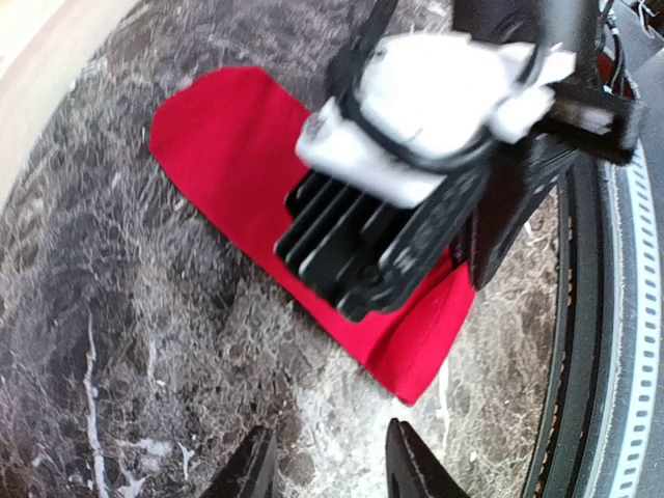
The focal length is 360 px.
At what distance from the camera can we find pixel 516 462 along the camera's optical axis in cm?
15.2

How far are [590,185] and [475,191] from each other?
20.6 cm

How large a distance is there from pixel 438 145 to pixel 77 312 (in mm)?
170

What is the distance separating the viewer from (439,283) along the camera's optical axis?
0.529 feet

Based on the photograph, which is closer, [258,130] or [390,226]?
[390,226]

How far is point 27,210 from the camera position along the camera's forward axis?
0.151 m

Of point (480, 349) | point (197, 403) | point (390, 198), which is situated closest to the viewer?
point (390, 198)

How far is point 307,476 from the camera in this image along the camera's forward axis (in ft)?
0.458

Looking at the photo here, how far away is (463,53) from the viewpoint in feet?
0.235

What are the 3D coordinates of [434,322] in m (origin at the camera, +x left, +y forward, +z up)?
(-0.049, 0.149, -0.031)

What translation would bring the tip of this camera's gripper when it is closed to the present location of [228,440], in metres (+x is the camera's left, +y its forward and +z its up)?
(0.044, 0.049, -0.033)

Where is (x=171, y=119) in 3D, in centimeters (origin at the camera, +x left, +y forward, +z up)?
(8.3, 17.5, 7.2)

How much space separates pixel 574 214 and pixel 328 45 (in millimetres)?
198

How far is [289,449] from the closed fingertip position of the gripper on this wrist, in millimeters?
66

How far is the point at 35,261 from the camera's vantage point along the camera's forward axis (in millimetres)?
145

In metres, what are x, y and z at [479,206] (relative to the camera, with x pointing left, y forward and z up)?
(-0.057, 0.122, 0.016)

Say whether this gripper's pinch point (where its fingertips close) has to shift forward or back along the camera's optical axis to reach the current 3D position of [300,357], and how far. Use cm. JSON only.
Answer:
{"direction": "forward", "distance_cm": 6.3}

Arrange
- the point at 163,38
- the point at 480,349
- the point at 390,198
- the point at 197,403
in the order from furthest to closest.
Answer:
the point at 163,38 → the point at 480,349 → the point at 197,403 → the point at 390,198

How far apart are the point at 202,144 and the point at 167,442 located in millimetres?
147

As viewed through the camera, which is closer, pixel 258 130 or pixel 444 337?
pixel 444 337

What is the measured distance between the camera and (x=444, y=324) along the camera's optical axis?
15.1cm

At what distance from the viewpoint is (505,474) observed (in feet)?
0.490

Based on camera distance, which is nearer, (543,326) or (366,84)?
(366,84)

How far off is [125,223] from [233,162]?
6.3 cm

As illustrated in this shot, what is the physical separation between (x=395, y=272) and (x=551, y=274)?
0.540ft

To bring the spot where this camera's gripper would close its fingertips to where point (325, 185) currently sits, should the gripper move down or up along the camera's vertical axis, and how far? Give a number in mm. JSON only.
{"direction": "up", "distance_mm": 66}

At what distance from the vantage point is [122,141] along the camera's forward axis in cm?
16.9
